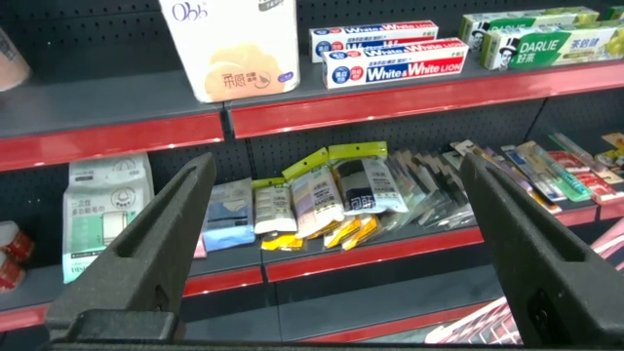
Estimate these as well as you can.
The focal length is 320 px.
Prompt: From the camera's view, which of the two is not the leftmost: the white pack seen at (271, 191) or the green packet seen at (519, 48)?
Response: the green packet

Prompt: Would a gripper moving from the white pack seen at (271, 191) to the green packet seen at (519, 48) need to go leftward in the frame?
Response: no

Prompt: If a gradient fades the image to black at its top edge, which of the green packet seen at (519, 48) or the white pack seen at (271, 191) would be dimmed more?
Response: the green packet

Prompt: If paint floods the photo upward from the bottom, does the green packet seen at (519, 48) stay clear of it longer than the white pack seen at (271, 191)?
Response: yes

